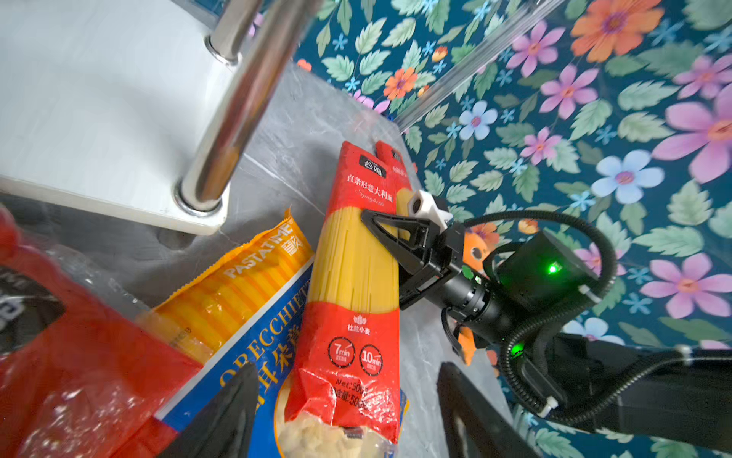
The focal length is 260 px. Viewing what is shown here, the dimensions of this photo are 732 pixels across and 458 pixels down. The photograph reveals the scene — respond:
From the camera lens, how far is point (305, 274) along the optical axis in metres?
0.24

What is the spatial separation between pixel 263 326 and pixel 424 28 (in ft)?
1.99

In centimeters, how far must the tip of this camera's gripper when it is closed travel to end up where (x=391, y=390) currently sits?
12.1

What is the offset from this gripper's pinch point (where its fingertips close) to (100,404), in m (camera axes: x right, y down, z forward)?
(-0.112, 0.021, 0.020)

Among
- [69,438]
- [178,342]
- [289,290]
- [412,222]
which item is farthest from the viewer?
[412,222]

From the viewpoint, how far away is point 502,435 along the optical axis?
0.07 meters

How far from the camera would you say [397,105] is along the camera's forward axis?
0.70 m

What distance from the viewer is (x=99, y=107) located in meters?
0.16

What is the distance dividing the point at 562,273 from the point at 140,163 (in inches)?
12.98

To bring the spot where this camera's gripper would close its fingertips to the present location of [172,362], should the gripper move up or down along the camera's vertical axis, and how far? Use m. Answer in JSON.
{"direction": "down", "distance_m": 0.019}

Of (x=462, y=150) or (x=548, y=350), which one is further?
(x=462, y=150)

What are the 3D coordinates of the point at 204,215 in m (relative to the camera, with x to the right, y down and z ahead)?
(-0.100, -0.011, 0.175)

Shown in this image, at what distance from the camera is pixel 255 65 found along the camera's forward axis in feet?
0.32

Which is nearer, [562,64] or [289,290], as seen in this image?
[289,290]

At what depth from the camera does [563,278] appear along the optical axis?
0.22 metres

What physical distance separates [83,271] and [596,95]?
760 millimetres

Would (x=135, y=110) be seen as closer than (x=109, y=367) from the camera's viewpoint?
No

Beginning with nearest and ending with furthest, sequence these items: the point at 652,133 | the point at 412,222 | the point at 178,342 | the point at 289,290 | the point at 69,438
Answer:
the point at 69,438, the point at 178,342, the point at 289,290, the point at 412,222, the point at 652,133

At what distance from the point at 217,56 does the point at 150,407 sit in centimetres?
26.3

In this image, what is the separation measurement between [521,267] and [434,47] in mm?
537

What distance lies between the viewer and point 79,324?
0.374 feet

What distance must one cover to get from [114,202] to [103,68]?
9.2 cm

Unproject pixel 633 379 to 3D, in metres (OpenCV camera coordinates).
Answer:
(0.219, 0.106, 0.198)

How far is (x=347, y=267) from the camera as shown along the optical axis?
22.8 cm

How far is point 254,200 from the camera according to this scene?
0.29 meters

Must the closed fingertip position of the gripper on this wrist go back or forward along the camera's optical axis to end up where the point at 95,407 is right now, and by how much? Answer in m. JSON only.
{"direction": "forward", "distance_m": 0.019}

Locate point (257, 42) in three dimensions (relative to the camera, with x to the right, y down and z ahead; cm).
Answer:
(-3.5, -6.6, 9.5)
